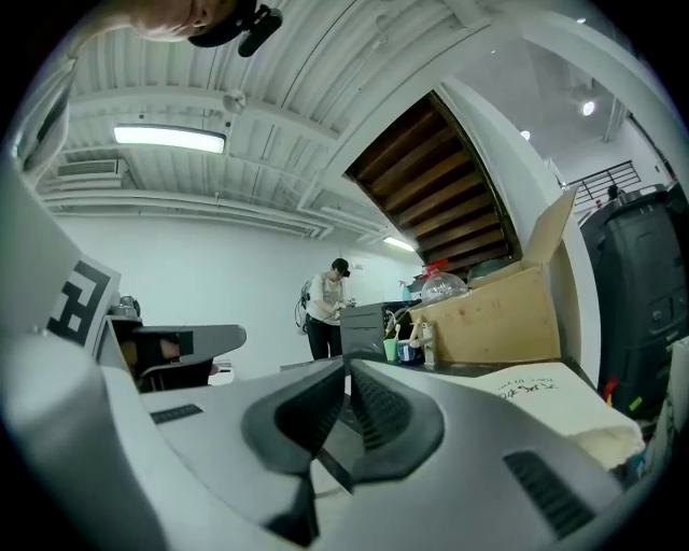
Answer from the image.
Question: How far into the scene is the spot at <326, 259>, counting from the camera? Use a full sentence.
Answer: Relative to the camera, the spot at <326, 259> sits at a depth of 298.1 cm.

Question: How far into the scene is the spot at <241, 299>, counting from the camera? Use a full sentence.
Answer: Relative to the camera, the spot at <241, 299> sits at a depth of 200.6 cm.

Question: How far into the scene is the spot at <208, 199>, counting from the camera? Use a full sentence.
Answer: Relative to the camera, the spot at <208, 199> sits at a depth of 155.1 cm.

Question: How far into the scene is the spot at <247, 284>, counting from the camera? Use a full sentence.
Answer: Relative to the camera, the spot at <247, 284> sits at a depth of 209.7 cm.

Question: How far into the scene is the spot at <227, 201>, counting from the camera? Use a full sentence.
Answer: Relative to the camera, the spot at <227, 201> sits at a depth of 168.8 cm.

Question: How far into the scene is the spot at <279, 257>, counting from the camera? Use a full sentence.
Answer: Relative to the camera, the spot at <279, 257> sits at a depth of 246.5 cm.

